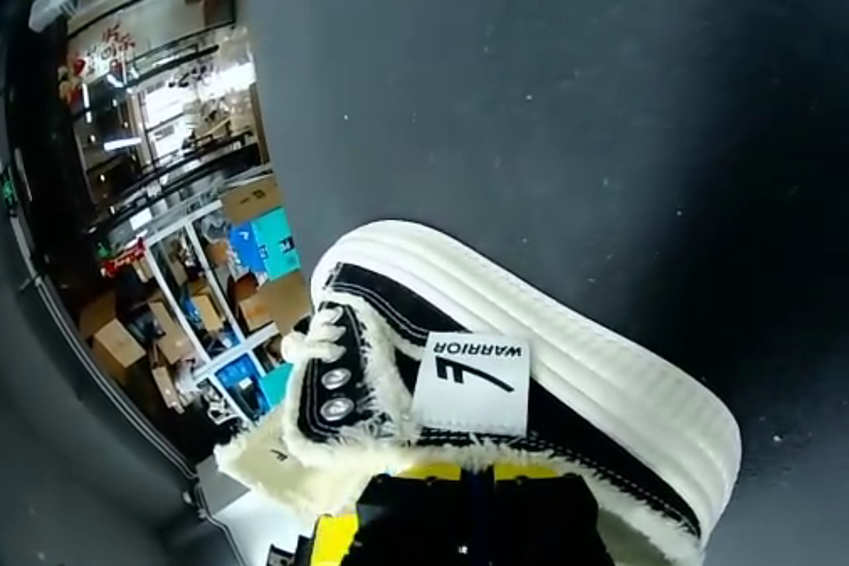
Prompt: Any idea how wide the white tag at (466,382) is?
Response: 0.035m

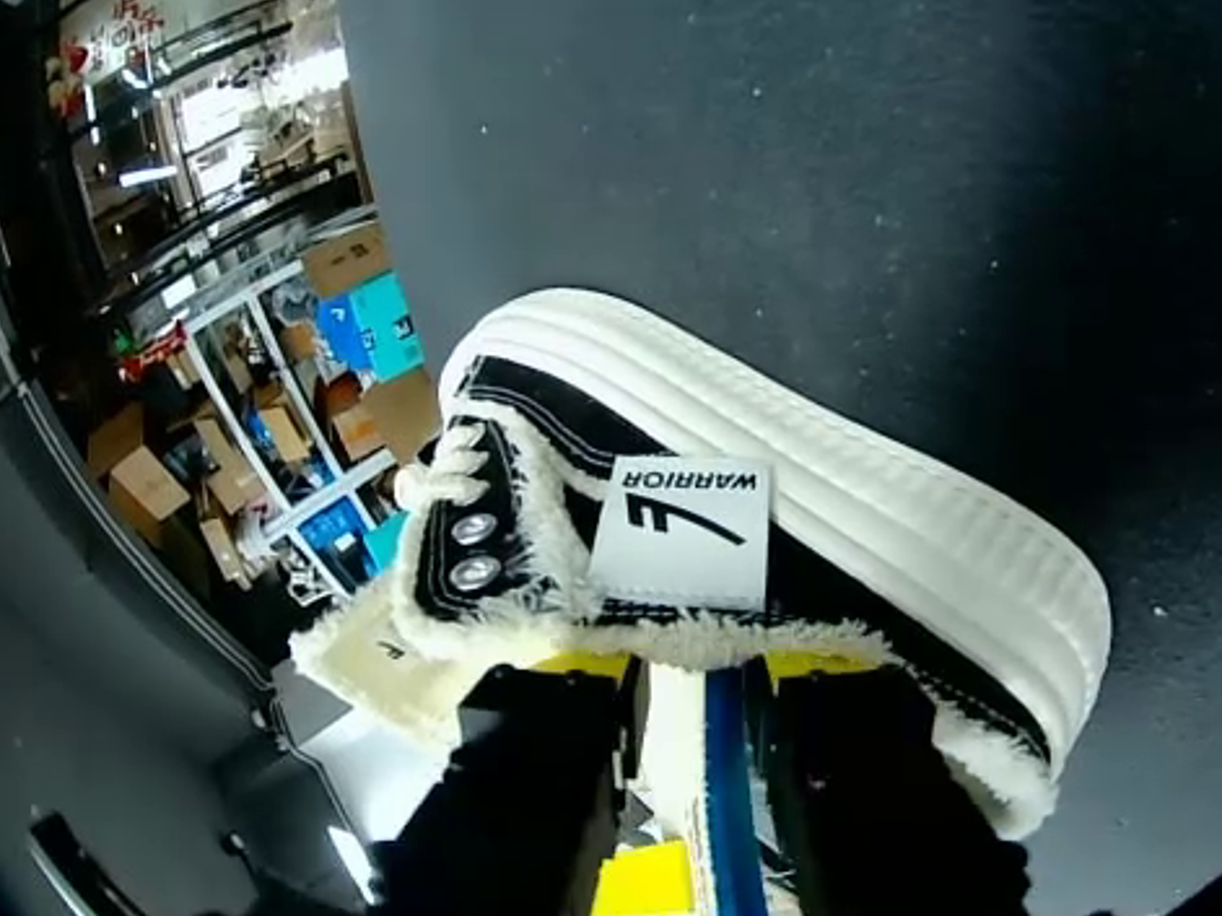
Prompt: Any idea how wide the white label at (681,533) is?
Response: 0.034m

